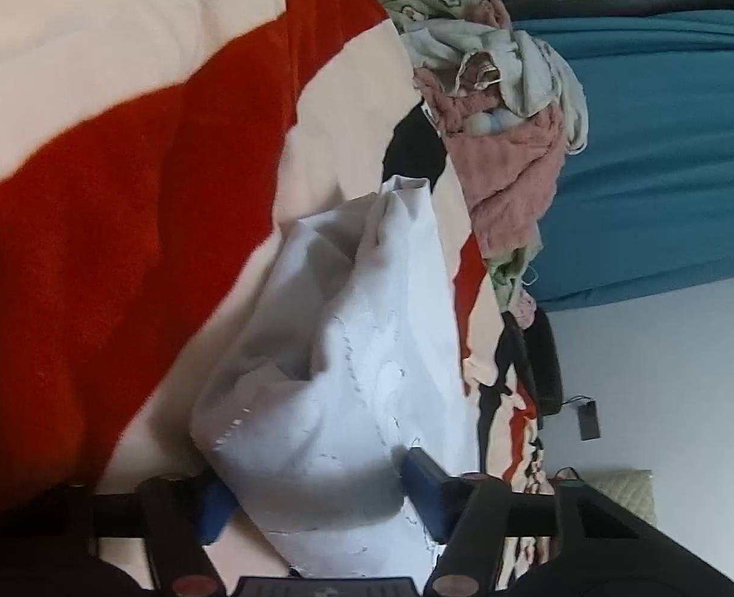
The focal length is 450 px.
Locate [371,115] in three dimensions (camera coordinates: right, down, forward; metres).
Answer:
(0.007, -0.175, 0.402)

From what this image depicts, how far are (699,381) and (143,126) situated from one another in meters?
2.270

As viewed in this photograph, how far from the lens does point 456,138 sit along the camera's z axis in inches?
43.74

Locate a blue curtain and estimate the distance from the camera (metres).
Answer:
(681,141), 1.494 metres

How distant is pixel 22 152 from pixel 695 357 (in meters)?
2.381

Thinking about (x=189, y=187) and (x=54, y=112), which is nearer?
(x=54, y=112)

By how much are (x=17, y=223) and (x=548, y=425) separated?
2102mm

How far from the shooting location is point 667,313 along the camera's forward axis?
1.972m

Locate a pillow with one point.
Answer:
(620, 495)

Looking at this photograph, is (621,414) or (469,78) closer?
(469,78)

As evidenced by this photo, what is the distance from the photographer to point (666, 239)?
1.857 meters

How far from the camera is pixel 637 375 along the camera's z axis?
1.835m

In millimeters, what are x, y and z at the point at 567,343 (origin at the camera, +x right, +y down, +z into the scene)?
(1041, 206, 2144)

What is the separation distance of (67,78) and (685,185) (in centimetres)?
224.2

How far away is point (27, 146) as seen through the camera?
3.60 inches

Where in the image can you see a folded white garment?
(352,351)

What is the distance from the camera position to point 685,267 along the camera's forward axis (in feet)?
6.339

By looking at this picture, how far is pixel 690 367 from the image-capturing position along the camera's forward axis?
1714 mm

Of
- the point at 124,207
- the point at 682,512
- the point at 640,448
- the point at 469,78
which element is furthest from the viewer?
the point at 640,448

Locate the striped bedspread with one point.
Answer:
(84, 201)

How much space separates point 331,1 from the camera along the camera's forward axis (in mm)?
364
